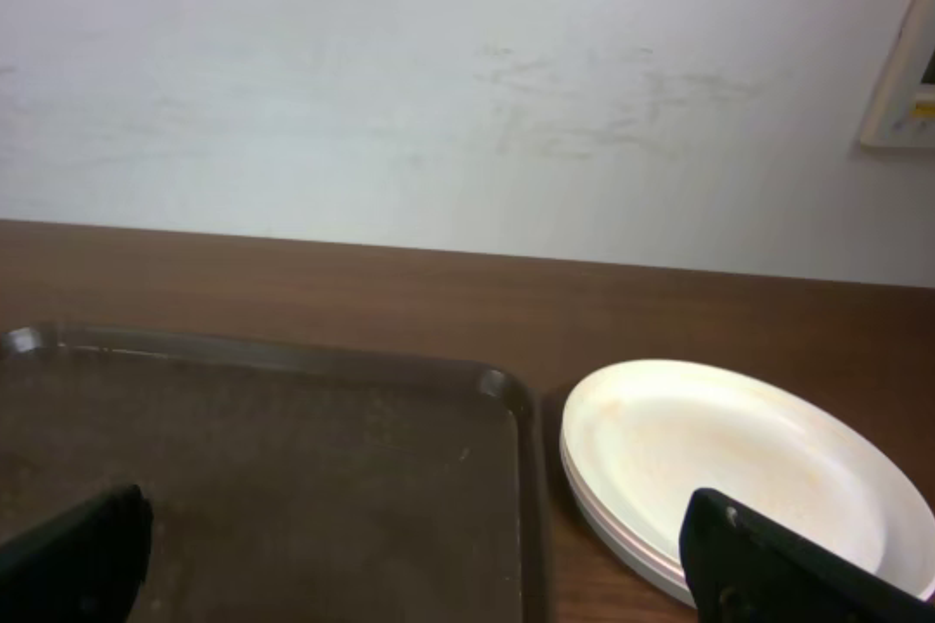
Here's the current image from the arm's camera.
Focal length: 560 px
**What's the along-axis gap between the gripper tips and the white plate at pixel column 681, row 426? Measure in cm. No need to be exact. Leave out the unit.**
23

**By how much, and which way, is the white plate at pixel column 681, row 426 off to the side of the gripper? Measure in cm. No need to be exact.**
17 right

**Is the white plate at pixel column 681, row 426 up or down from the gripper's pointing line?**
down

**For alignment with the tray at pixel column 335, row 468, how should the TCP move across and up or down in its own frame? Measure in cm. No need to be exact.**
5 left and 16 down

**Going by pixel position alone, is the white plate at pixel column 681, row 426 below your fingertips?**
no

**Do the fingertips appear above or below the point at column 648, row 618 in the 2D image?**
above

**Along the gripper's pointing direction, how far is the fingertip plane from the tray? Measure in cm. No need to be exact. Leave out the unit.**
20

